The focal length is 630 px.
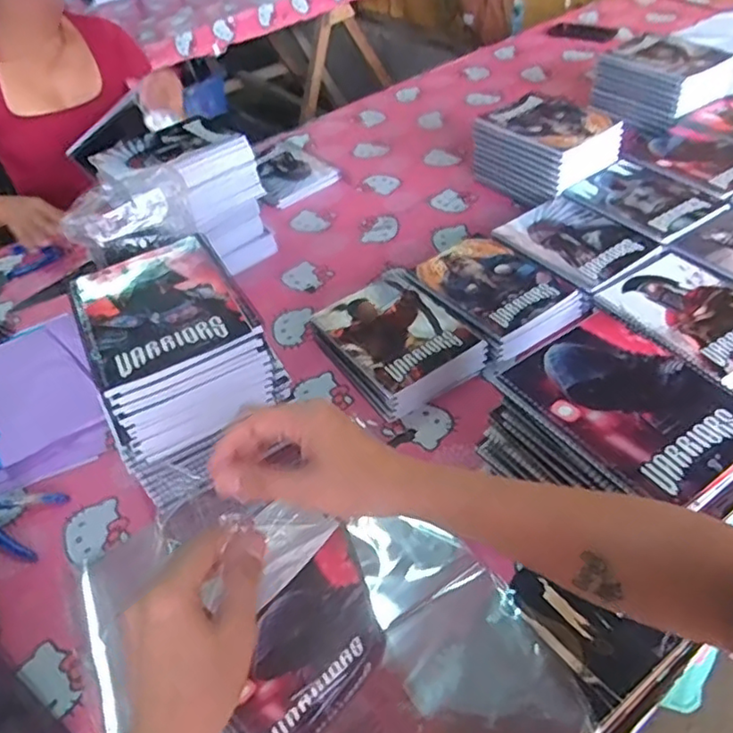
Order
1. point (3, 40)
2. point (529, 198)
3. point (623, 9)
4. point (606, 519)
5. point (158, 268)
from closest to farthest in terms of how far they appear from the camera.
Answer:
point (606, 519) → point (158, 268) → point (529, 198) → point (3, 40) → point (623, 9)

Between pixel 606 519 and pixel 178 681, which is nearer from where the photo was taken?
pixel 178 681

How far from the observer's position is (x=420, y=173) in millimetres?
1289

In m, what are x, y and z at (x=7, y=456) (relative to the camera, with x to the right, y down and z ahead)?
(-0.478, 0.119, 0.838)

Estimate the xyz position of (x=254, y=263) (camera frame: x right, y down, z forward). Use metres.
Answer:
(-0.194, -0.179, 1.093)

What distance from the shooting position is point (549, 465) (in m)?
0.61

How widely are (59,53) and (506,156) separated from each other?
37.00 inches

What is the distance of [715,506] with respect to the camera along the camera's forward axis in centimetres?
54.5

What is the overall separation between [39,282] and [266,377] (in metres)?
0.69

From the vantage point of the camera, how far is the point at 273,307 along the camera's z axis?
103.2 centimetres

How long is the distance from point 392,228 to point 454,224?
11.4 centimetres

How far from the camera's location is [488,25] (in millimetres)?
2470

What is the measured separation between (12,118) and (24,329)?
20.00 inches

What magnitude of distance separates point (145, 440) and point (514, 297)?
53.0 centimetres

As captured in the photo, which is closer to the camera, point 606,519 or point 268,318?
point 606,519

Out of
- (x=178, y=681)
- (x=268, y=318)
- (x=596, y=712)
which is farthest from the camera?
(x=268, y=318)

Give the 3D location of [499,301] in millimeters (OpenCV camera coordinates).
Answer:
(188, -91, 888)

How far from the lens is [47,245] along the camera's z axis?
45.63 inches

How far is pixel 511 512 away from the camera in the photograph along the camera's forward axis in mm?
401

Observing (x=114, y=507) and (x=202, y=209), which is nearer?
(x=114, y=507)

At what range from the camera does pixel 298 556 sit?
0.46 m

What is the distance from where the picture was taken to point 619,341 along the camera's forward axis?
0.64 metres

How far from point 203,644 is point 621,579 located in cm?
25.4
